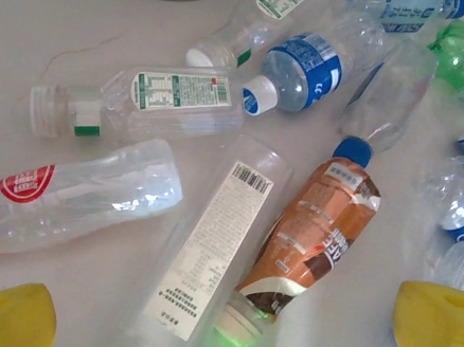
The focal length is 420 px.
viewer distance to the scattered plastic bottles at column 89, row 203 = 276 mm
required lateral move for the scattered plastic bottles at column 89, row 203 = left
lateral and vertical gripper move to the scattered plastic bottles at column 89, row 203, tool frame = 87 mm left, 80 mm down
